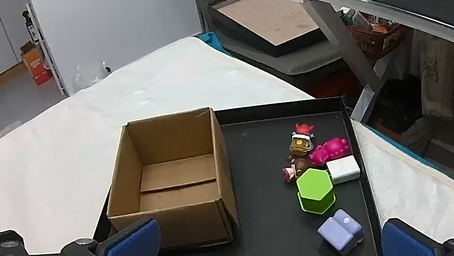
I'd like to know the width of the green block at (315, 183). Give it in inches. about 1.9 in
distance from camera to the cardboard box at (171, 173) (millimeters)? about 567 mm
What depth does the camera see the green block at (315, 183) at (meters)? about 0.469 m
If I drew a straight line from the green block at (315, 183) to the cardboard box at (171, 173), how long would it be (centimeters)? about 24.9 cm
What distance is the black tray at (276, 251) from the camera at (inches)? about 17.8 in
